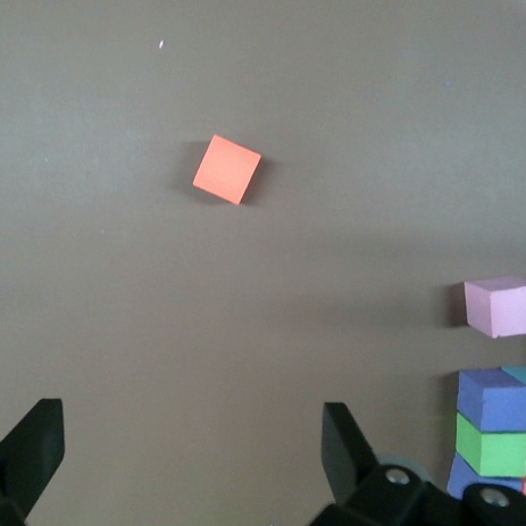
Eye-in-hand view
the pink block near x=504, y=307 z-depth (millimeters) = 533
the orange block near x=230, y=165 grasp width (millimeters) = 59
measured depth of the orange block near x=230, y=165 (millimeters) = 510
